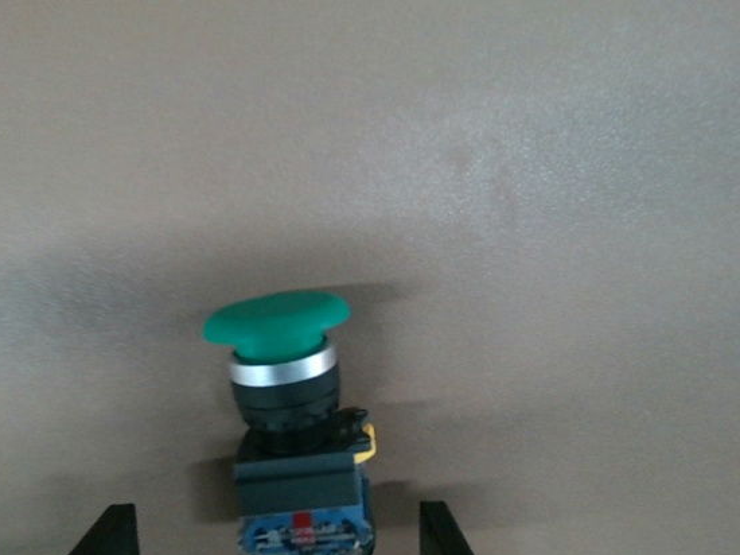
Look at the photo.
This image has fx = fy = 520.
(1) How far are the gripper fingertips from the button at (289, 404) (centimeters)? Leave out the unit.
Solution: 5.4
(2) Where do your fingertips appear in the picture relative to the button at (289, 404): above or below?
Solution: below
